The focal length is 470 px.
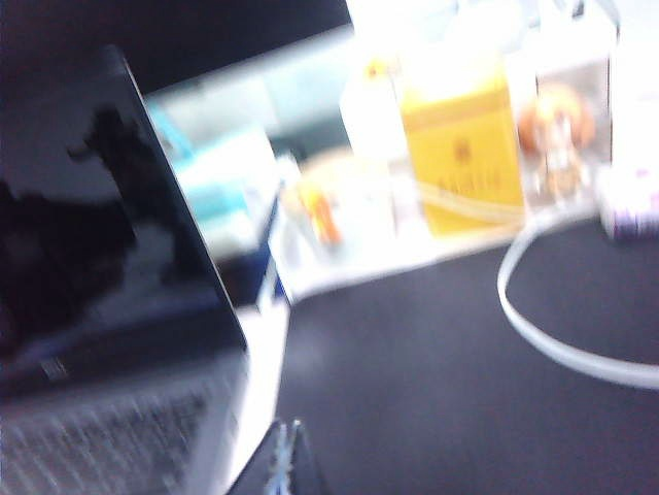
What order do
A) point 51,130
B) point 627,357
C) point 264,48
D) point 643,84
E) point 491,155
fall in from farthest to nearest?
1. point 643,84
2. point 264,48
3. point 491,155
4. point 51,130
5. point 627,357

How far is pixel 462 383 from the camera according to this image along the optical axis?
296 millimetres

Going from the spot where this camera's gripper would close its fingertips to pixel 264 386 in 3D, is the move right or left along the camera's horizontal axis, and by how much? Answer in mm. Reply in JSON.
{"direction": "left", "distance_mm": 44}

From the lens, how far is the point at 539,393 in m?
0.274

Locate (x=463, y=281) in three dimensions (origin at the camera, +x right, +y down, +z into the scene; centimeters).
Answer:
(10.3, 2.8, 37.7)

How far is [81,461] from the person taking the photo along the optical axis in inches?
12.78

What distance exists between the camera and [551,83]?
16.10 inches

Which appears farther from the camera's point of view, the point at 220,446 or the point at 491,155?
the point at 491,155

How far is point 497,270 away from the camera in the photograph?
1.231ft

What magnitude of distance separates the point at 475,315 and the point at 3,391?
394 mm

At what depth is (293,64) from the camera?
0.602 m

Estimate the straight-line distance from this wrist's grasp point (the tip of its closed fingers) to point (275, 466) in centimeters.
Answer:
1.5

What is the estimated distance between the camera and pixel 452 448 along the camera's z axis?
0.860 ft

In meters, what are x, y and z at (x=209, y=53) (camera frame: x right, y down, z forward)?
(-0.114, -0.174, 0.425)

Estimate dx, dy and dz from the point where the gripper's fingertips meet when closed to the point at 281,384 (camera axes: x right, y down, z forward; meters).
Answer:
(-0.031, 0.065, 0.250)

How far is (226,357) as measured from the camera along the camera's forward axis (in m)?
0.369

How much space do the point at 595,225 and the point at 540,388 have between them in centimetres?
17.3

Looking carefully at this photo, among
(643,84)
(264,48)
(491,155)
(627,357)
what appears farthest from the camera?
(643,84)

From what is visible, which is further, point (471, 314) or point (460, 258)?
point (460, 258)

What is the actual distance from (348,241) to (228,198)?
0.401ft

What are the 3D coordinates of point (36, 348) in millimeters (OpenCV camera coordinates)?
(-242, 82, 380)

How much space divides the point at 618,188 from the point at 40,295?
17.80 inches

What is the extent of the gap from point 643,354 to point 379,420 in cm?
15.9

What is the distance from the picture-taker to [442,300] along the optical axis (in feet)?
1.201

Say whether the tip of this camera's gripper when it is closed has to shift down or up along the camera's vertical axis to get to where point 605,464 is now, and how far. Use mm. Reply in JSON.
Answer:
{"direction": "down", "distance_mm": 70}

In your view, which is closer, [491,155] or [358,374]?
[358,374]

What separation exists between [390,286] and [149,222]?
199 mm
